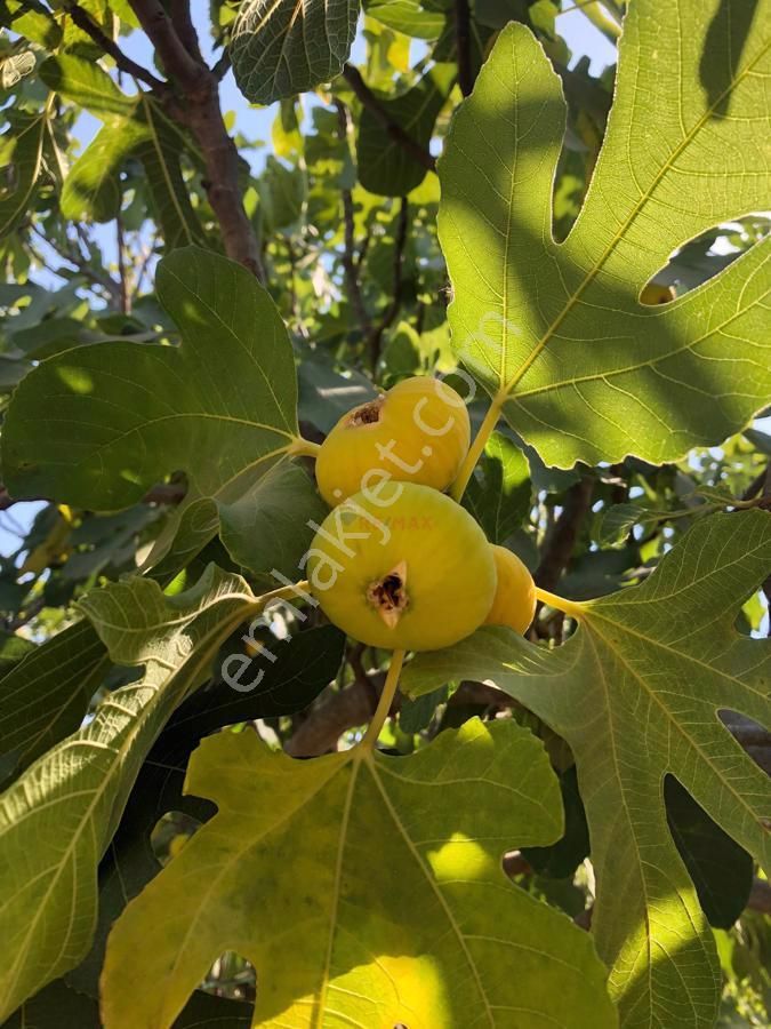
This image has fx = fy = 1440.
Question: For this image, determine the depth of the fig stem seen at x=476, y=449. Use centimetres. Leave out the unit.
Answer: 39.9

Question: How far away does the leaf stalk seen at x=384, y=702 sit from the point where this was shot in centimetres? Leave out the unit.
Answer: 37.3

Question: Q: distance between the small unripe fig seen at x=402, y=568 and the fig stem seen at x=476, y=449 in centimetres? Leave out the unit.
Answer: 6.4

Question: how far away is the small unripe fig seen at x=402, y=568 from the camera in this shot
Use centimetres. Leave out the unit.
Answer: 34.7

